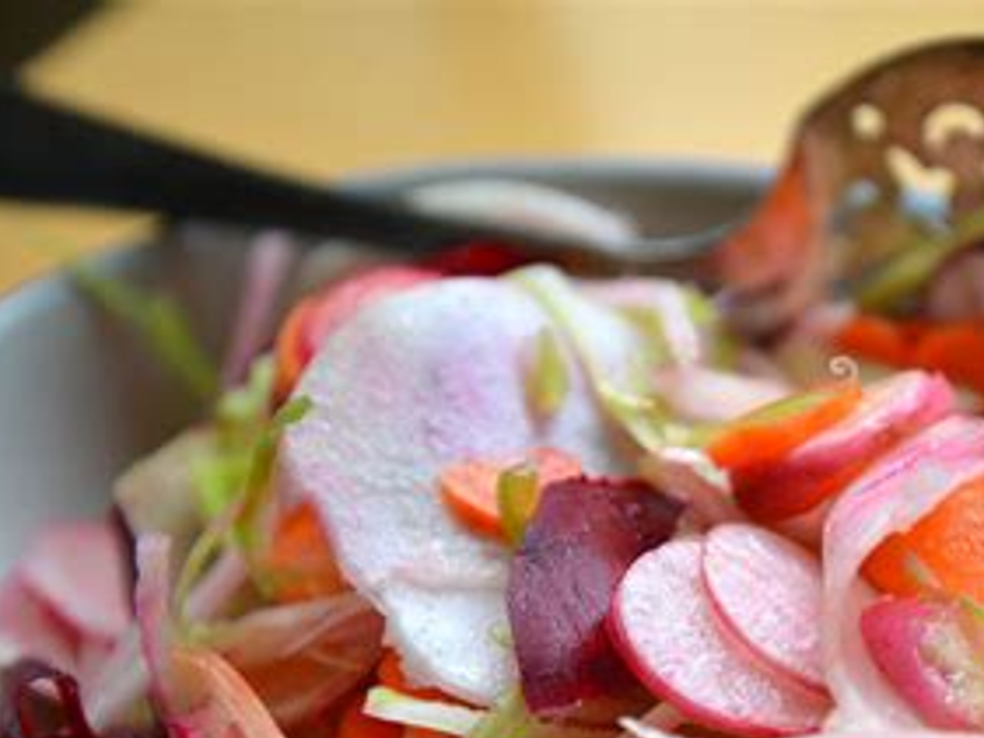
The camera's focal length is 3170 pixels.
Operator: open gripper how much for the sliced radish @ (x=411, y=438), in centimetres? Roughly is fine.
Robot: 5 cm.
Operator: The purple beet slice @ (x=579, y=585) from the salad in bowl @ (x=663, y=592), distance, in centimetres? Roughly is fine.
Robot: 1 cm.
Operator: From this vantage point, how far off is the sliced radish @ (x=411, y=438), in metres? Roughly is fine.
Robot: 0.41 m.
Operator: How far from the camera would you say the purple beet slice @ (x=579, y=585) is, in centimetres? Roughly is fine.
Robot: 38 cm.
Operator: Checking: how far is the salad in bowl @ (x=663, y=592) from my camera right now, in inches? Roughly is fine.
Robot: 15 in.
